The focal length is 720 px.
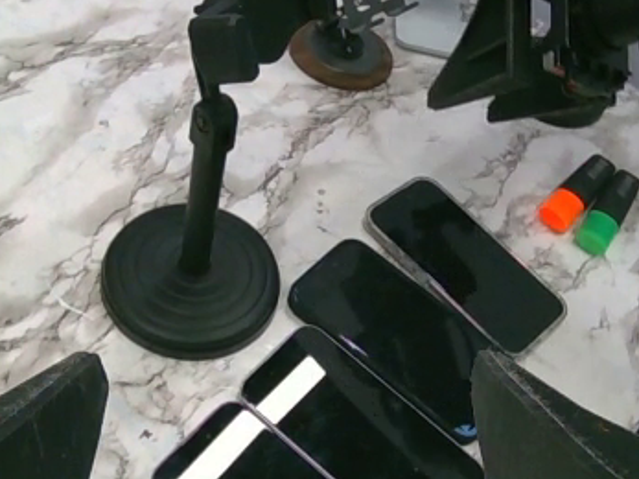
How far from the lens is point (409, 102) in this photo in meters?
0.63

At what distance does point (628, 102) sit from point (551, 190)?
0.18m

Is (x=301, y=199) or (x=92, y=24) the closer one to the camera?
(x=301, y=199)

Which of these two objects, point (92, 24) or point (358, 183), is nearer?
point (358, 183)

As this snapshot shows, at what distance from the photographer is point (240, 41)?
0.27 meters

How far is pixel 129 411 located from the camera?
401 mm

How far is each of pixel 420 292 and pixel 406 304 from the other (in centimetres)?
1.7

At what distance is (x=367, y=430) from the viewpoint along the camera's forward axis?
418 millimetres

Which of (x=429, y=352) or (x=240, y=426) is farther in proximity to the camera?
(x=429, y=352)

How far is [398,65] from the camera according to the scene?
656mm

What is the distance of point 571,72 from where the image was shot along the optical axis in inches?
16.26

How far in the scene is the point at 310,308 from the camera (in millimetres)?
460

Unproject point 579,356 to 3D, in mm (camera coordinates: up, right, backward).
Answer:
(-82, 181, -499)

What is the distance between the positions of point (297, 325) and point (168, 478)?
0.426 ft

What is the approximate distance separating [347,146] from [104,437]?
0.971 ft

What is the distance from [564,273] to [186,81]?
32.9 cm

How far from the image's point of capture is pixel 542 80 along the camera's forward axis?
1.522 feet

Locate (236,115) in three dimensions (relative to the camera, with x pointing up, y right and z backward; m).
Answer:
(0.060, -0.040, -0.353)

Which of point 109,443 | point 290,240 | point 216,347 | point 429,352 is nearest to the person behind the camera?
point 109,443

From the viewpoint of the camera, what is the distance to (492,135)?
0.63m

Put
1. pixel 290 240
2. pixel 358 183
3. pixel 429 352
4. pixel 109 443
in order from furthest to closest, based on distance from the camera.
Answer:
pixel 358 183 > pixel 290 240 > pixel 429 352 > pixel 109 443

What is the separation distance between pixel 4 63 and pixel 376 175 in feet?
0.96

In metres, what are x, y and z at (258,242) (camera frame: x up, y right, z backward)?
(-0.002, -0.040, -0.479)
